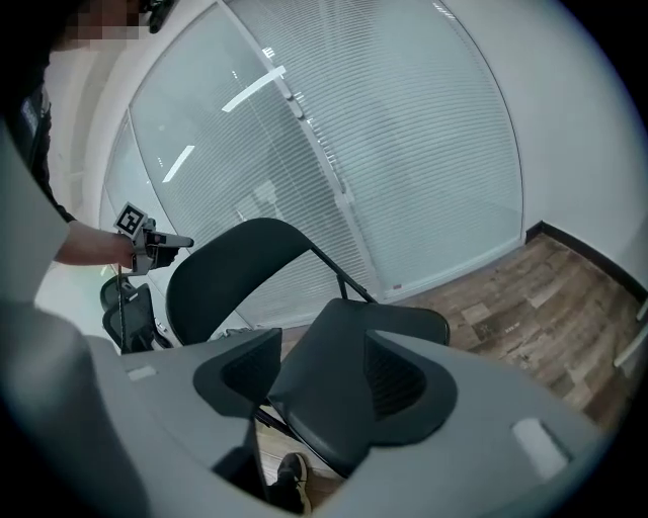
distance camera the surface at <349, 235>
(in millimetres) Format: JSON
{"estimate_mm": 760}
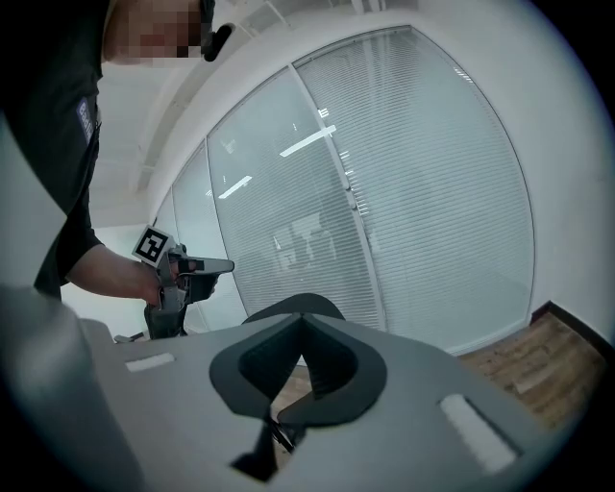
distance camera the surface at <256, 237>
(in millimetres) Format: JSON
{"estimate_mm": 1050}
